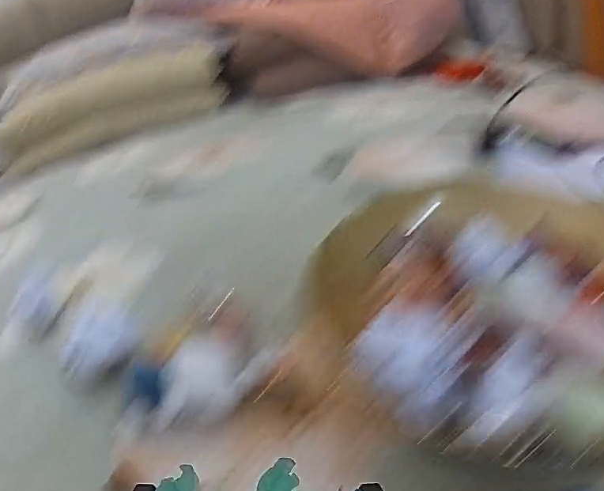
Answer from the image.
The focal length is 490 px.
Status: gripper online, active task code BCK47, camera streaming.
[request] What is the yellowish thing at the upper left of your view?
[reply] A stack of folded fabric
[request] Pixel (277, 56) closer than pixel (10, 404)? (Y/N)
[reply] N.
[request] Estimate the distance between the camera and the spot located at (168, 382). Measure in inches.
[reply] Around 10.9in.
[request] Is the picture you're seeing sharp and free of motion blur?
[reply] No, the picture is heavily blurred by motion.
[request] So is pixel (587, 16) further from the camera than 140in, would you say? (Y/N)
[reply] N.
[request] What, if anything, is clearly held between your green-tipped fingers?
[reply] Nothing is clearly held between the green fingertips.
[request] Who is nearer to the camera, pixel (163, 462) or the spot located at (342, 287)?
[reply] Pixel (163, 462).
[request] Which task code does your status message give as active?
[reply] BCK47
